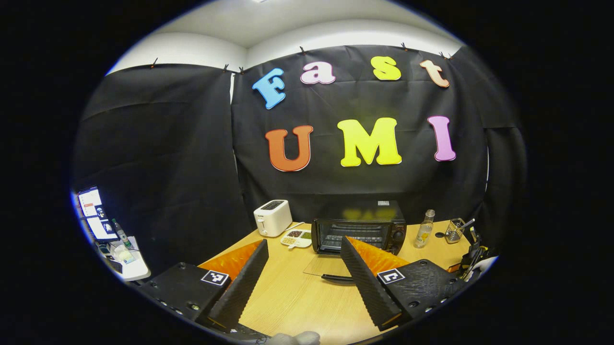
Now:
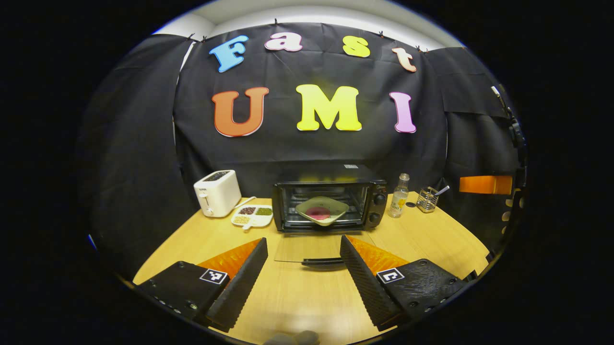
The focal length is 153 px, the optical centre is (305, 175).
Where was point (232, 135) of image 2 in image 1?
[286, 170]
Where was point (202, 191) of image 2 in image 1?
[259, 217]
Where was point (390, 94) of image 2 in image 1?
[428, 119]
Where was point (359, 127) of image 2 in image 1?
[398, 160]
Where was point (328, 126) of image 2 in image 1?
[369, 162]
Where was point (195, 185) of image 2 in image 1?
[255, 212]
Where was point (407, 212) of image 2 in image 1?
[431, 243]
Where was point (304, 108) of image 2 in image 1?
[346, 145]
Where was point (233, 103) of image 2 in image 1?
[284, 140]
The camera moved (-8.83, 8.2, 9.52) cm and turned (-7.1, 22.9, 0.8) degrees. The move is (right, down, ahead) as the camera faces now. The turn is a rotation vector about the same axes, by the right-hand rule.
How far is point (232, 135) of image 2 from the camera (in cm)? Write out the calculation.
Match in image 1: (286, 170)
Lens distortion: too large to triangulate
Depth ≈ 65.7 cm
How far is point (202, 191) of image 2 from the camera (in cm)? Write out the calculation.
Match in image 1: (259, 217)
Lens distortion: too large to triangulate
Depth ≈ 44.4 cm
